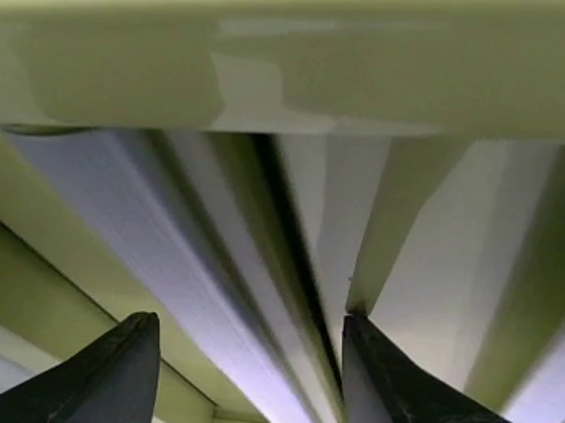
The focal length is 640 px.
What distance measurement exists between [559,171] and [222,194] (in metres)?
0.040

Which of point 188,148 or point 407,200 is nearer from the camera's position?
point 188,148

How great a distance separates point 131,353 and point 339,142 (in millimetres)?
63

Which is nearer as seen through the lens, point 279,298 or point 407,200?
point 407,200

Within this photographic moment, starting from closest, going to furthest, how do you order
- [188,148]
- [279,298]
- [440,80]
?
[440,80] < [188,148] < [279,298]

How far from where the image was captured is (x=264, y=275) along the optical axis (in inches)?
3.96

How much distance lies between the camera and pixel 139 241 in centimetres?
8.0

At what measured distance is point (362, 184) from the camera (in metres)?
0.089

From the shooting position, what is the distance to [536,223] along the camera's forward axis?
8.9 centimetres

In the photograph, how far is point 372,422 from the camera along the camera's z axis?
0.100 metres

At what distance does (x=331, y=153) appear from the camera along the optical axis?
0.273 feet

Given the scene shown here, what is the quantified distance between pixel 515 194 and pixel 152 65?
5.4 centimetres

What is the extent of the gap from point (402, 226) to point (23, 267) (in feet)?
0.289

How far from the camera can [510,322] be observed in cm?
11.8

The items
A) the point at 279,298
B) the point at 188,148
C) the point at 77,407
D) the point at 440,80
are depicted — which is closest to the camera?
the point at 440,80

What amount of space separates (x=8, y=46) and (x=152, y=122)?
13mm

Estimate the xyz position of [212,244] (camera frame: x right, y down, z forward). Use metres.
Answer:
(-0.009, 0.005, 0.086)

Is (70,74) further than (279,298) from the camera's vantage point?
No

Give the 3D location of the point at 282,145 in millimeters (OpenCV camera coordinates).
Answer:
(0, -8, 83)

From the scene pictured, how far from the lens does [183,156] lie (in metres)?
0.069

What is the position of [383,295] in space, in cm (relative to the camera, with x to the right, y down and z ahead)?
(1.9, 1.6, 12.2)

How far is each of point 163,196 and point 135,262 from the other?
0.066ft

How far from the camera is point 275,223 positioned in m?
0.098
